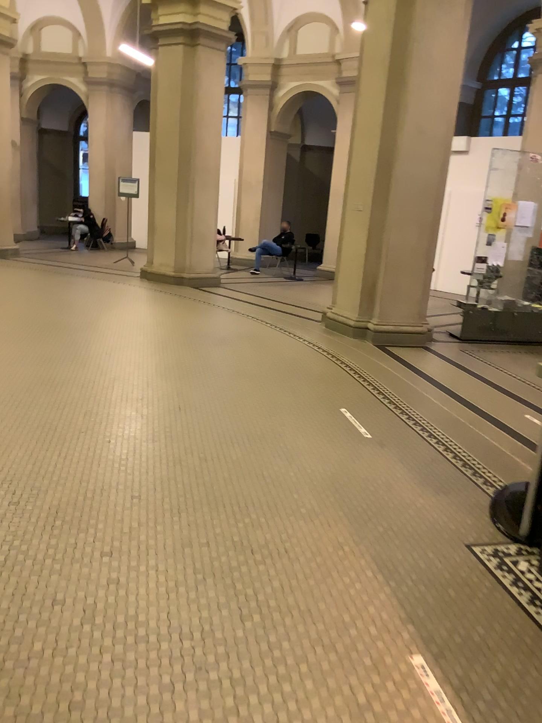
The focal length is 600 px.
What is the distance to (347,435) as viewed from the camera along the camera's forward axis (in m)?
4.23

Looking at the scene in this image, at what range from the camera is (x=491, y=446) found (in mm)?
4262

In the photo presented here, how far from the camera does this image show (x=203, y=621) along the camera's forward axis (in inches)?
89.1

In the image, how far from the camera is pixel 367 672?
2084 mm

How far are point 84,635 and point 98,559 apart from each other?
47 centimetres

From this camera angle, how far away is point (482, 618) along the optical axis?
2.42m

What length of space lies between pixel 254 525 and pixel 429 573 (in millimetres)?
846

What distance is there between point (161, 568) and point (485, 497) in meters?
1.98

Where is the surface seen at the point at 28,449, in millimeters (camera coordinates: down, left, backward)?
(568, 1437, -3578)

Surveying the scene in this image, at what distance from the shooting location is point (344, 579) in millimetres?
2594

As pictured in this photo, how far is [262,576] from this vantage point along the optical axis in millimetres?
2566

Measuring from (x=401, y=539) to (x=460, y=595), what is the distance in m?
0.44

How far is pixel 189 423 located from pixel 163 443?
39cm

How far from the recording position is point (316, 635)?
2.24 meters

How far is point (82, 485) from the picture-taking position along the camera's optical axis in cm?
319

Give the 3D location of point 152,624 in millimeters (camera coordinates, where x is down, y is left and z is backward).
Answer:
(1000, 434, -2225)

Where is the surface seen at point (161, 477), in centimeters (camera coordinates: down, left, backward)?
(69, 61, -336)
